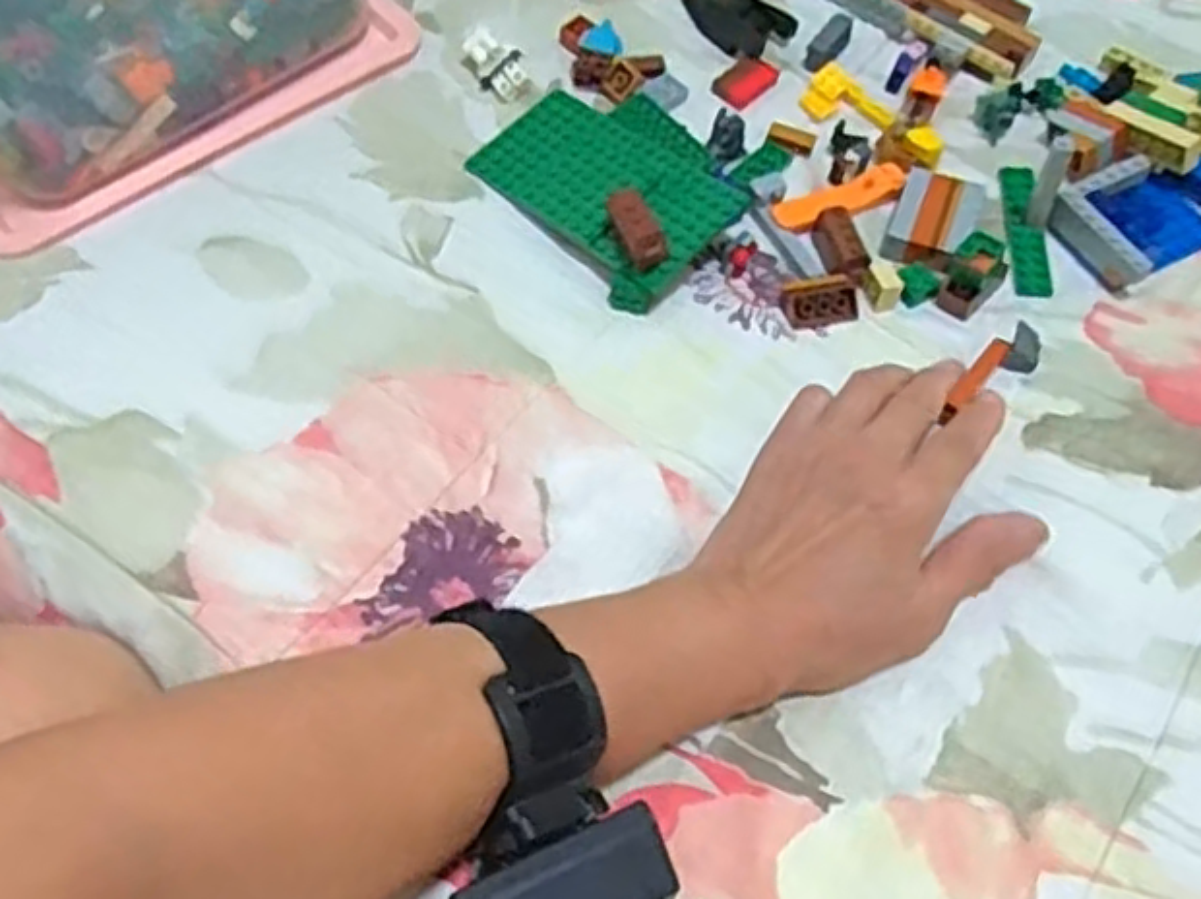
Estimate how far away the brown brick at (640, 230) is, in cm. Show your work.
Opposite edges: (616, 191), (656, 266)
Actual size ≈ 3.7 cm
Size in the image = √((656 − 616)² + (266 − 191)²) = 85 px
Focal length ≈ 1150 px
Depth = focal length × actual size / size in the image = 1150 × 3.7 / 85 = 50.1 cm
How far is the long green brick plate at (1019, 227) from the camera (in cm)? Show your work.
Opposite edges: (1012, 166), (1035, 297)
Actual size ≈ 6.2 cm
Size in the image = √((1035 − 1012)² + (297 − 166)²) = 133 px
Depth = focal length × actual size / size in the image = 1150 × 6.2 / 133 = 53.6 cm
